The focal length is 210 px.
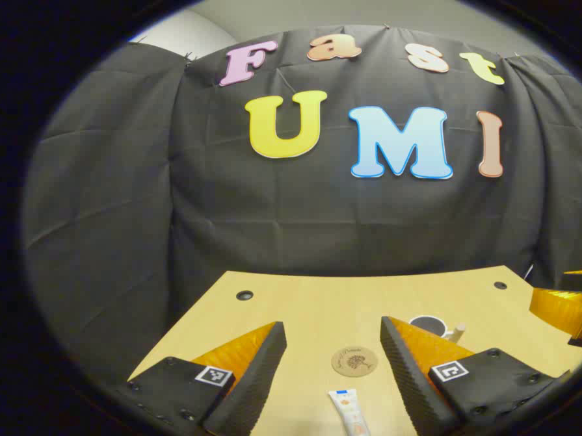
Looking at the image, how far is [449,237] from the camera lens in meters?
0.639

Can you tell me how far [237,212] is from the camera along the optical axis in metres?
0.913

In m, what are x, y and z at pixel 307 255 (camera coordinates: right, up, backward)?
(0.067, -0.175, -0.834)

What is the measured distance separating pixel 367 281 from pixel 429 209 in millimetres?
387

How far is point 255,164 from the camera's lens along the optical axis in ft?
2.857

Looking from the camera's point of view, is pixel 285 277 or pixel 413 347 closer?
pixel 413 347

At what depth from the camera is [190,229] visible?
1001mm

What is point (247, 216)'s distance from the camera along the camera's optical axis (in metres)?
0.901

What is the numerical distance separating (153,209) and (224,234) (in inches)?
17.31

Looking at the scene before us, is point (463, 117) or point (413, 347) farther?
point (463, 117)

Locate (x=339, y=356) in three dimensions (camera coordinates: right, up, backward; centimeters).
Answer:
(8.6, -33.4, -34.1)

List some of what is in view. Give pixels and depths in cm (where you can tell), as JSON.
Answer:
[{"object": "round cork coaster", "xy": [354, 361], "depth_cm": 31.9}, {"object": "white toothpaste tube", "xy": [350, 417]}, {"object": "wooden desktop", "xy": [317, 314], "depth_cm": 49.5}, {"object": "cup", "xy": [430, 325], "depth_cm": 30.4}]

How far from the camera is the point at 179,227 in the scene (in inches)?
40.56

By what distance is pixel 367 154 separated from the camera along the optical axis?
0.693 m

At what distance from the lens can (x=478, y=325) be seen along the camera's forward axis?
0.288m

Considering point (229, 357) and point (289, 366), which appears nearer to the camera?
point (229, 357)

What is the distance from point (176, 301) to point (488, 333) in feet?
4.710

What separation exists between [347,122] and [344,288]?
2.229 ft
